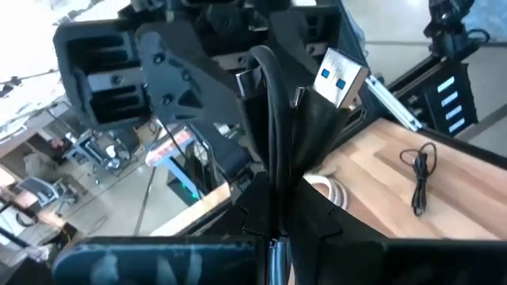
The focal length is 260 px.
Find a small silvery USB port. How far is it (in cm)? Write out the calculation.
Location: (342, 74)
Edges: (327, 98), (349, 58)
Apparent span = √((349 - 327)² + (98 - 58)²) = 46 px
Real span ≈ 1.5 cm
Distance from the camera = focal length × real span / apparent span = 260 × 1.5 / 46 = 8.5 cm
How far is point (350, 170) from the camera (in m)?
0.552
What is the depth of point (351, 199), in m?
0.492
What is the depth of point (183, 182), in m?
1.699
